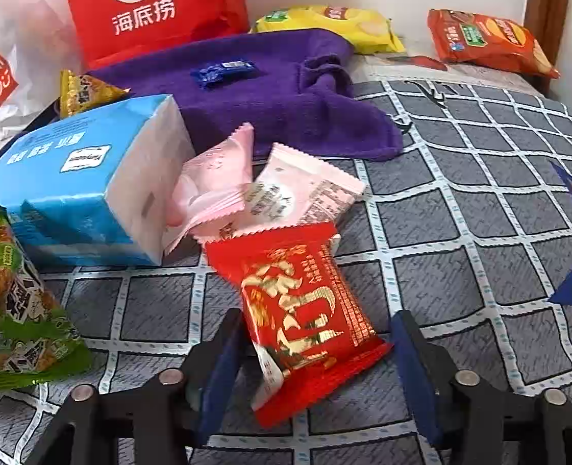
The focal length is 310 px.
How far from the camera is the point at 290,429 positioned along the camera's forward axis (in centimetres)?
9.5

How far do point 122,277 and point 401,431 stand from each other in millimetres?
144

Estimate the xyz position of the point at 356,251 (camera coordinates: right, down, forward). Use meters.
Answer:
(0.032, 0.009, 0.141)

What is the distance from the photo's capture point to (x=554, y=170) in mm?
163

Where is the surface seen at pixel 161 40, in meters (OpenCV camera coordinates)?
(-0.162, -0.238, 0.319)

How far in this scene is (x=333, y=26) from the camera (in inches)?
12.12

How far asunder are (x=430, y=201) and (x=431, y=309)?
6.3 centimetres

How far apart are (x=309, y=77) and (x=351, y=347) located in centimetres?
17.3

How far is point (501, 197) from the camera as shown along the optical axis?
150 mm

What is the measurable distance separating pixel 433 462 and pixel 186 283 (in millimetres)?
126

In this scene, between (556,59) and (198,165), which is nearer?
(198,165)

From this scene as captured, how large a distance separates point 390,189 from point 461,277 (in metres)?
0.064

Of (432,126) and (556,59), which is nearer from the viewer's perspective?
(432,126)

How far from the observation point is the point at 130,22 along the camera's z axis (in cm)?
29.8

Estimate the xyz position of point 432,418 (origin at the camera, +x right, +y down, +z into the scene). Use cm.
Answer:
(3.4, 4.5, 6.0)

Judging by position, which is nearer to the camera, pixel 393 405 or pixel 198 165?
pixel 393 405

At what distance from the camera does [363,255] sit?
14.0cm

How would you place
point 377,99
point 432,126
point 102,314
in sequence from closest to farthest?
1. point 102,314
2. point 432,126
3. point 377,99

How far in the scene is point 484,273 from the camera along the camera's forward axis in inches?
4.75

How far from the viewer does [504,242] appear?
0.429 ft

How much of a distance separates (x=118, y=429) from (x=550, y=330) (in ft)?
0.532

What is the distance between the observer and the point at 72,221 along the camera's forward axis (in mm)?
119

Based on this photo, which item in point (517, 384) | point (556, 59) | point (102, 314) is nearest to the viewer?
point (517, 384)
